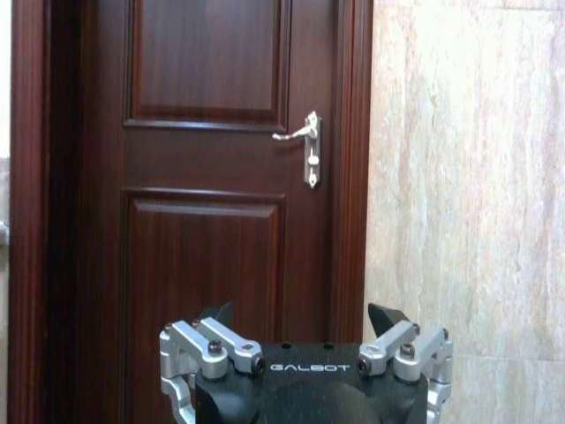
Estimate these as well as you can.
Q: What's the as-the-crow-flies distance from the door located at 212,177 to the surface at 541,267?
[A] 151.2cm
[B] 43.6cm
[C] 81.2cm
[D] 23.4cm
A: C
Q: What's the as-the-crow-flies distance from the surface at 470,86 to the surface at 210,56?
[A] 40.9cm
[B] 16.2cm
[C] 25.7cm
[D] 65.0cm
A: D
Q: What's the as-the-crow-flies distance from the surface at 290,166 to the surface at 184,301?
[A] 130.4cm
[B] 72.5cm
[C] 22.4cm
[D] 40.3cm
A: D
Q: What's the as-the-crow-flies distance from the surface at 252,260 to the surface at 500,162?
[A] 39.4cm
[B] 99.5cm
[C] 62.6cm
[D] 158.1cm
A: C
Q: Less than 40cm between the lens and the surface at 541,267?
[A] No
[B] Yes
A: A
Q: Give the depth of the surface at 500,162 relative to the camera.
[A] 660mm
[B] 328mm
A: A
